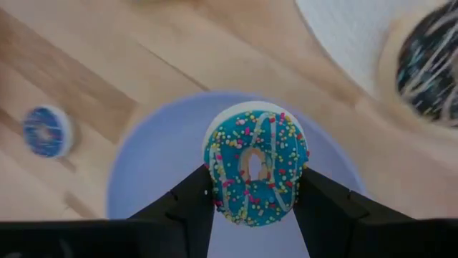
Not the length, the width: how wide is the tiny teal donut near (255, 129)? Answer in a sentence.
To fit around the tiny teal donut near (255, 129), the fingers should spread 40 millimeters.

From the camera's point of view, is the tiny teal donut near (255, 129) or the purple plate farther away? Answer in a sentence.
Checking the purple plate against the tiny teal donut near (255, 129), the farther from the camera turns out to be the purple plate.

